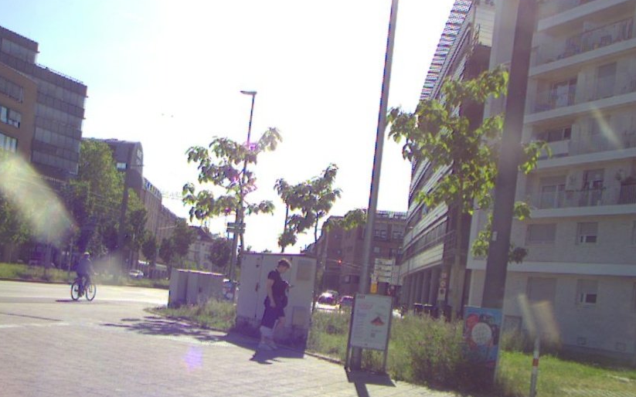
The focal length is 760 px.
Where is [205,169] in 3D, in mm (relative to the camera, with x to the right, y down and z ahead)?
(-3445, -856, 23301)

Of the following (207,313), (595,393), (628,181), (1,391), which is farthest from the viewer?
(628,181)

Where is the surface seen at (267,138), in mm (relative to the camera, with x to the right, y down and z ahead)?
(-1655, -1802, 24408)

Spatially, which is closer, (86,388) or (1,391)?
(1,391)

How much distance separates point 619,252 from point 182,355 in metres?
34.6

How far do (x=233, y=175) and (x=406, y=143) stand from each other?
8.25m

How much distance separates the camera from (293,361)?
43.7 ft

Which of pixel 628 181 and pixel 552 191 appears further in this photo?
pixel 552 191

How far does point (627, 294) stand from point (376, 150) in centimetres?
3236

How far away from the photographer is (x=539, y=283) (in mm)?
47193

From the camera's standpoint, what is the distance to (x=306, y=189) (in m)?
32.5

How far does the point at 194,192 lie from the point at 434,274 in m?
42.6

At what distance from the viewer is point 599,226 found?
142ft

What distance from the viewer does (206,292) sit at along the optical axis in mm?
26912

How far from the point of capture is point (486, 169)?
637 inches

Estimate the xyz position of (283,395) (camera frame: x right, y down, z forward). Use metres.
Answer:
(-0.41, 2.27, 9.04)

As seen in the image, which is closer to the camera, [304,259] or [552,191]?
[304,259]

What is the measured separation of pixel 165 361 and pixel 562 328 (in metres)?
37.7

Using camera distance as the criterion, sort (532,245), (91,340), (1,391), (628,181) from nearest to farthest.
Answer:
(1,391), (91,340), (628,181), (532,245)

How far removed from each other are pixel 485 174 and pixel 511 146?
283cm

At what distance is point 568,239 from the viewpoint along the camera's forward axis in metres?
45.0

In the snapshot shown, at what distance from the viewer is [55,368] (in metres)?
8.82

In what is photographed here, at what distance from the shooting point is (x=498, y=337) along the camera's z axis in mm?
12166
